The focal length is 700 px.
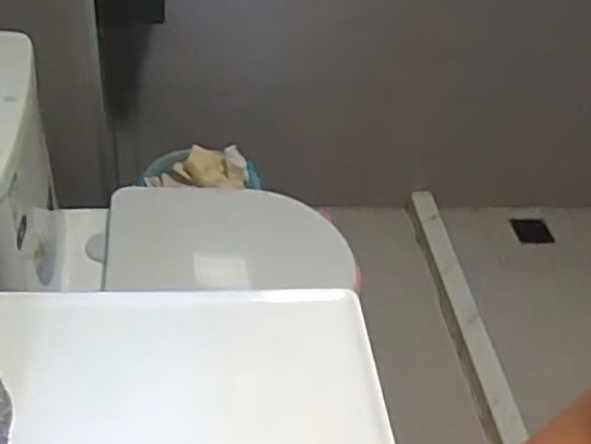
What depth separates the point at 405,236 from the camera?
1817 millimetres

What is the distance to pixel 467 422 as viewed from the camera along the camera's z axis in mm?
1607

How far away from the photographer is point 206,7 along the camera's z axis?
4.369ft

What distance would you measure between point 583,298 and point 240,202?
1.086 metres

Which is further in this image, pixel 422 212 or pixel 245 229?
pixel 422 212

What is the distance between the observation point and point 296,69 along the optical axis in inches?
60.84

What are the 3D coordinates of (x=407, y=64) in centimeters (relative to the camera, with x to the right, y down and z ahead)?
(24.0, -34.1, 161.3)

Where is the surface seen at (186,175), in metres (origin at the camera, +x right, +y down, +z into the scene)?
(-0.229, -0.097, 1.465)

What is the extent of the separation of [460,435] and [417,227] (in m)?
0.517

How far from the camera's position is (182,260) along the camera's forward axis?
4.087 ft

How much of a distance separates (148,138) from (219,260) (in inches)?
15.57

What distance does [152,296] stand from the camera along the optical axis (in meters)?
0.587

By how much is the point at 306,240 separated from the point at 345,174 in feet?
1.759

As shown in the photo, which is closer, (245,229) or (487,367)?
(245,229)

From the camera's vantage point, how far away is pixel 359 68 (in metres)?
1.604

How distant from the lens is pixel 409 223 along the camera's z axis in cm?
185.9

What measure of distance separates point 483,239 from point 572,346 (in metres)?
0.350

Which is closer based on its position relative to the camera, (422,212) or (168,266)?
(168,266)

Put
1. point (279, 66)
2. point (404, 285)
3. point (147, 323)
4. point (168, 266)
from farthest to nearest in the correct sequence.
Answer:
point (404, 285), point (279, 66), point (168, 266), point (147, 323)

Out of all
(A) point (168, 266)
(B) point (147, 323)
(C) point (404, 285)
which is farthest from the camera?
(C) point (404, 285)

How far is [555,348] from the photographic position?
6.097 feet

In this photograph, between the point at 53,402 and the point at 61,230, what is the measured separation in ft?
2.266

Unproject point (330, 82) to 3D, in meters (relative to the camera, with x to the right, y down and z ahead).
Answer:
(0.073, -0.308, 1.617)
